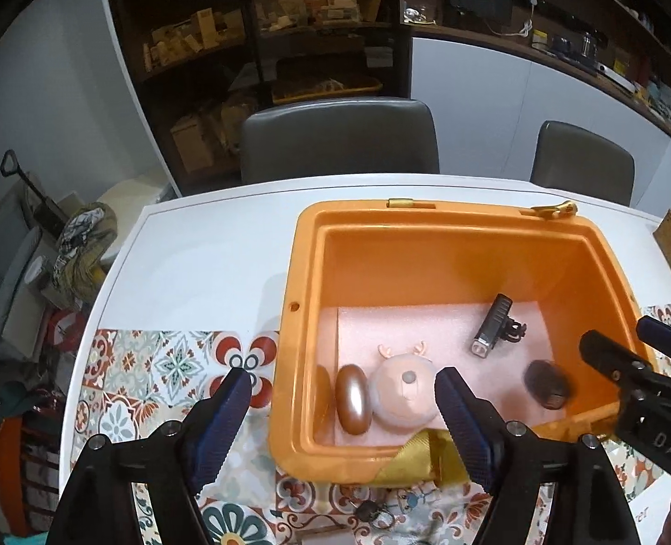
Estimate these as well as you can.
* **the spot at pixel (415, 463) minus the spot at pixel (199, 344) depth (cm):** -21.3
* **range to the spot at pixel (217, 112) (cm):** 87.0
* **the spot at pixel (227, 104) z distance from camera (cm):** 86.3
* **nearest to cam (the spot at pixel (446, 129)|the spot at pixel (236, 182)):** spot at pixel (446, 129)
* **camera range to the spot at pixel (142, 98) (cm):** 66.4
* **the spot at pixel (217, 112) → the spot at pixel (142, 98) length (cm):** 29.4
